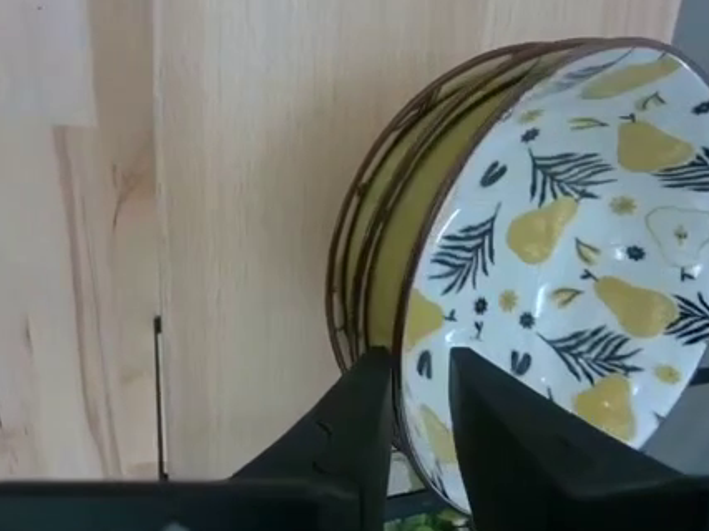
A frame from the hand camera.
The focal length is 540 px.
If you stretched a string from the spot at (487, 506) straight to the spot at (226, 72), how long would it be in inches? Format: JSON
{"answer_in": 5.0}

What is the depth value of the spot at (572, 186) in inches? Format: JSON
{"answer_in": 5.9}

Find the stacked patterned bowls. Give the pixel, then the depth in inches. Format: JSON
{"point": [563, 253], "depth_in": 6.2}

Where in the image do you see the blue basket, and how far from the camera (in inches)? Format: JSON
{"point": null, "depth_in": null}

